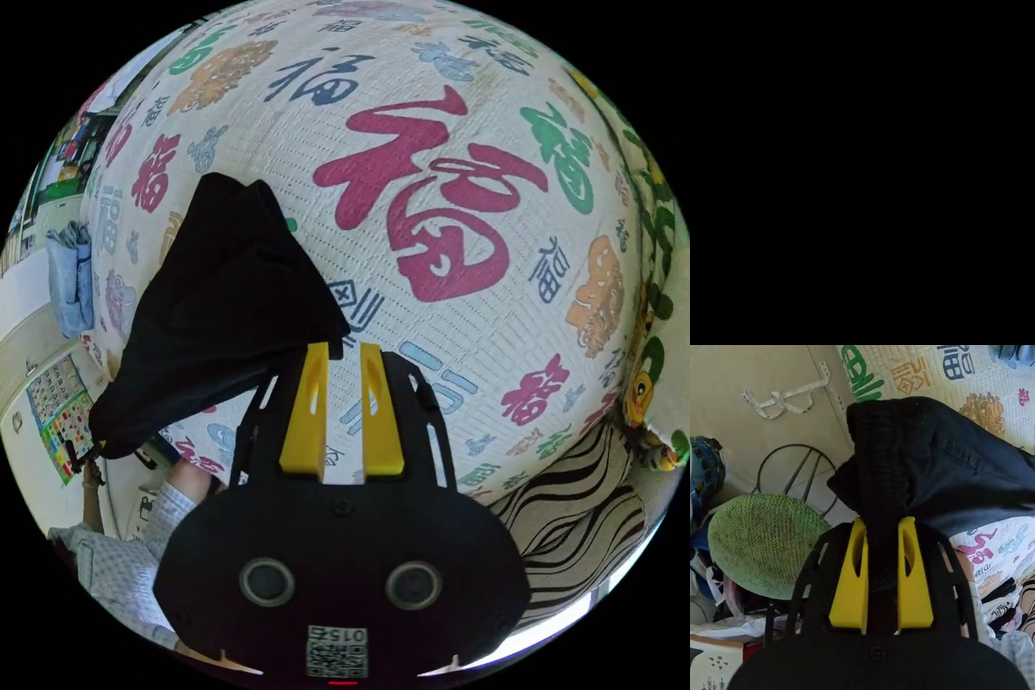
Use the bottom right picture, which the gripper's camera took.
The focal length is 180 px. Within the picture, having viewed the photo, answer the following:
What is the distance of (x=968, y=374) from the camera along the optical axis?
0.201 meters

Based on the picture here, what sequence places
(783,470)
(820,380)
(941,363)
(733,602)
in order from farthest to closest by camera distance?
(783,470) > (820,380) > (733,602) > (941,363)

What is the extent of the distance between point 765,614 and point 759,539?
342mm

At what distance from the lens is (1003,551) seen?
1.533 feet

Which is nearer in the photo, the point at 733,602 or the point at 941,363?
the point at 941,363

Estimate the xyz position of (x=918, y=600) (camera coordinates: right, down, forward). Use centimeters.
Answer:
(2.3, 3.4, 6.7)

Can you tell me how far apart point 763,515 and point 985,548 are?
0.552 metres

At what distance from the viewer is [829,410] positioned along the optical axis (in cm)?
56.8

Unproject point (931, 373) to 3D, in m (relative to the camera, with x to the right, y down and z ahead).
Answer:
(0.097, -0.215, 0.199)

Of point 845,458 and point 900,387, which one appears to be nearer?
point 900,387

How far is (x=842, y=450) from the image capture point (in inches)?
25.87

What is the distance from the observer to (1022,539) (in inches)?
18.20

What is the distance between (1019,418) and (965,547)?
1.124ft

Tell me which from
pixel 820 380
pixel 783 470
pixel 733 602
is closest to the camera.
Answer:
pixel 733 602

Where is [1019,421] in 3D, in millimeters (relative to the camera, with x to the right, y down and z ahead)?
(337, -211, 252)

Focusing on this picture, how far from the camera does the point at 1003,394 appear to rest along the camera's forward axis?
223 mm

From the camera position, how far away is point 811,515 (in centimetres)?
30.3

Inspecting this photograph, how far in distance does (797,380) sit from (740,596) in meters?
0.734

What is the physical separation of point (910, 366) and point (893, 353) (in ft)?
0.109

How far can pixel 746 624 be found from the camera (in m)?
0.456

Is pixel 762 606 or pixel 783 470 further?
pixel 783 470

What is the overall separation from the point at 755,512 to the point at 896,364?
327mm

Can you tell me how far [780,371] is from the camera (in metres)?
0.459
